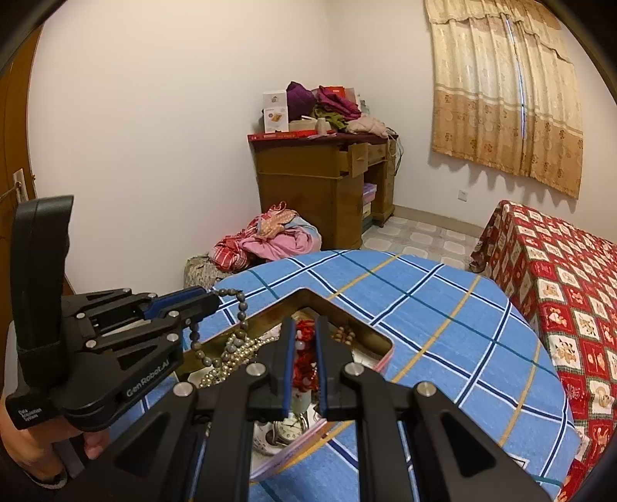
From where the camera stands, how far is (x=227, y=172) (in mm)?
1210

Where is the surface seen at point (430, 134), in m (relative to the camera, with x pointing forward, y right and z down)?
(1.570, 1.091, -1.087)

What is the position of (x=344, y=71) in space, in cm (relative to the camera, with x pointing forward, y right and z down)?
(164.1, 39.8, -178.6)

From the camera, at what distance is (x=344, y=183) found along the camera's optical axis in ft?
3.80

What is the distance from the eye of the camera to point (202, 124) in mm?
968

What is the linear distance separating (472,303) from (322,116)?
4.447ft

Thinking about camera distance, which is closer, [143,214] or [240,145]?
[143,214]

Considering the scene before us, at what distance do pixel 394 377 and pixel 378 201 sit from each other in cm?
180.9

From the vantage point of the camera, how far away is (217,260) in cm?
115.3

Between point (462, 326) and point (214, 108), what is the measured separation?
1.33m

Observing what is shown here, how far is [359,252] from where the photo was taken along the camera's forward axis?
1.451 feet

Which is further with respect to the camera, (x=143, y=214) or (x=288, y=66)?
(x=288, y=66)

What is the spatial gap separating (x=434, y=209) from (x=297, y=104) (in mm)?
1519

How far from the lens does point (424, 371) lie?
0.738ft

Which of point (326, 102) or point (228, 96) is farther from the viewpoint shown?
point (326, 102)

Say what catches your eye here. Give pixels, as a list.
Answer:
- red bracelet (305,367)

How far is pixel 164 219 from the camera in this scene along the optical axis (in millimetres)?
989

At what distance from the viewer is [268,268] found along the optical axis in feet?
1.36
